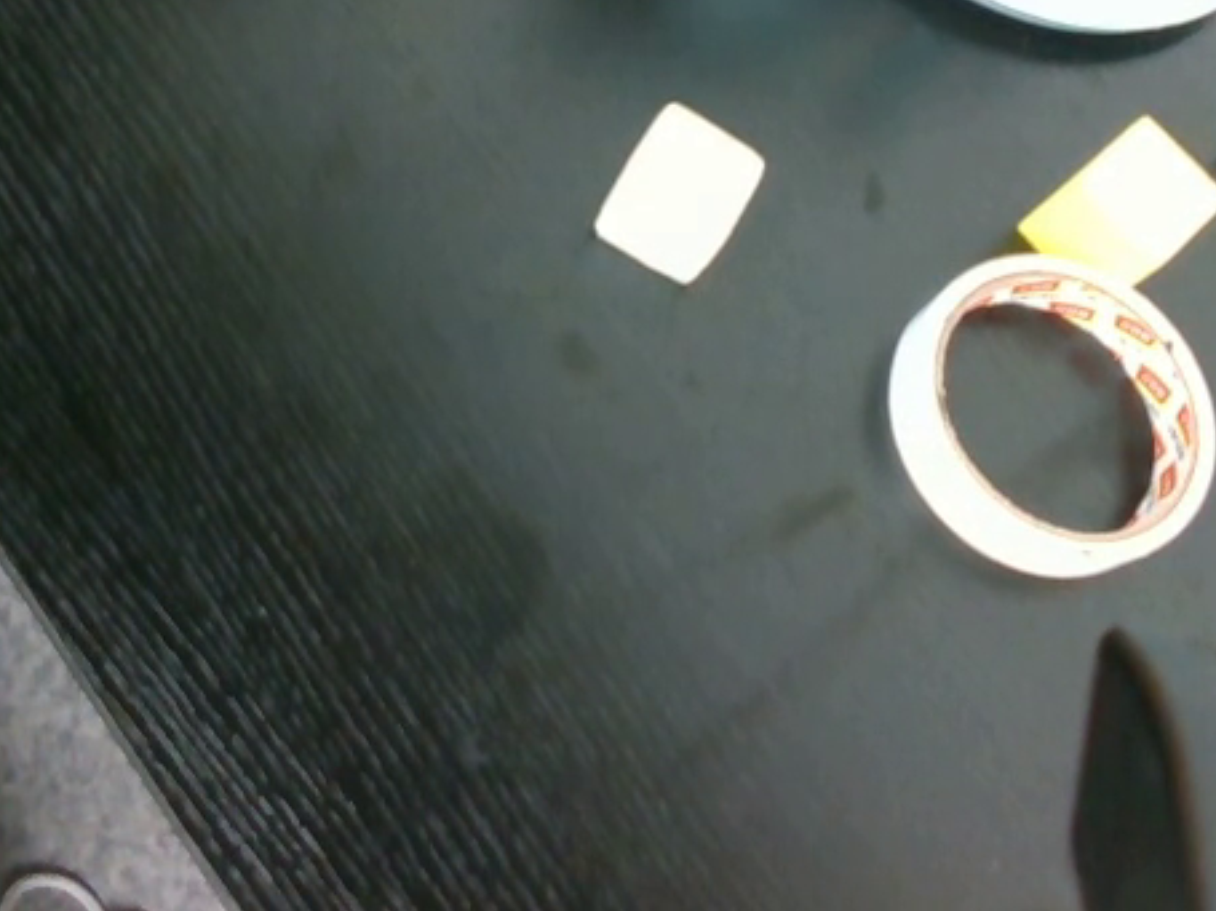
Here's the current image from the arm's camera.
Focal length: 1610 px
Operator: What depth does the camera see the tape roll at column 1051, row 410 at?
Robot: about 486 mm
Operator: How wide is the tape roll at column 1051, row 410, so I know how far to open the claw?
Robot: about 93 mm
